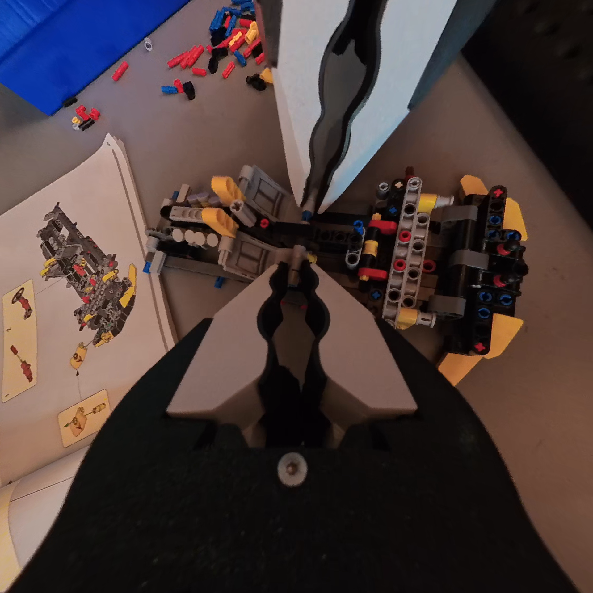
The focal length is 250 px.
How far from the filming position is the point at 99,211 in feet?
0.73

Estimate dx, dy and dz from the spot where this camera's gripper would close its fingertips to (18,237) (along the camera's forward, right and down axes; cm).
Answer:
(8.8, -26.9, -4.2)

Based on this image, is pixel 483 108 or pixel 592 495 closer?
pixel 592 495

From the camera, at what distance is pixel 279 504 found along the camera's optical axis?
45mm

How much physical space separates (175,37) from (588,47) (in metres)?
0.34

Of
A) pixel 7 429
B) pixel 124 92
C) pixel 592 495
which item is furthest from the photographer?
pixel 124 92

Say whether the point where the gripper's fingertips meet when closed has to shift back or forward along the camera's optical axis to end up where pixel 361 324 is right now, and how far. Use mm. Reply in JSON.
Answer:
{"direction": "back", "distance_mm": 59}

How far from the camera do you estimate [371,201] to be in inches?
6.59

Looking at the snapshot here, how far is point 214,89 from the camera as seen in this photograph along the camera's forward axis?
230mm

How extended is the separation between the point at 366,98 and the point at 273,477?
141 millimetres

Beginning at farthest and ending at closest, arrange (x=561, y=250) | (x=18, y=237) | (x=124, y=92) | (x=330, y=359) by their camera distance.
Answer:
(x=124, y=92) > (x=18, y=237) > (x=561, y=250) > (x=330, y=359)

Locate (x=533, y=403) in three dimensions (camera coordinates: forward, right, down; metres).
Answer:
(0.121, 0.116, 0.052)

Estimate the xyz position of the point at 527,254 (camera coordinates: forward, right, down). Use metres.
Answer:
(0.138, 0.128, -0.023)

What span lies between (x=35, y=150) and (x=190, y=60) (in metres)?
0.20

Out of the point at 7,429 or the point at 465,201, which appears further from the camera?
the point at 7,429

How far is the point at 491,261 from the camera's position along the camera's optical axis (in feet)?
0.40

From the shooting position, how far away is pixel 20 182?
0.868 ft

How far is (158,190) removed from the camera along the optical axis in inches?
8.47

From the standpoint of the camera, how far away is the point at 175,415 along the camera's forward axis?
64 millimetres

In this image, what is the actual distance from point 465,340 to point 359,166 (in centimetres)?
10.1

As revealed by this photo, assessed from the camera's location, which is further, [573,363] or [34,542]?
[34,542]

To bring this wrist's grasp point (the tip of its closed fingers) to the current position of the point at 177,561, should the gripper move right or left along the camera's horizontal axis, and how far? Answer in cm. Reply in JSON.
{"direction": "left", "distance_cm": 1.9}

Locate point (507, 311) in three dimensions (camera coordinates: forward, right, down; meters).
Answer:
(0.117, 0.100, 0.007)

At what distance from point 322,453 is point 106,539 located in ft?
0.13

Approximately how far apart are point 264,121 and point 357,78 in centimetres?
7.9

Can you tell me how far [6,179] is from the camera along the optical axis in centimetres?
27.2

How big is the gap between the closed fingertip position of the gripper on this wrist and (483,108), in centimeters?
16.6
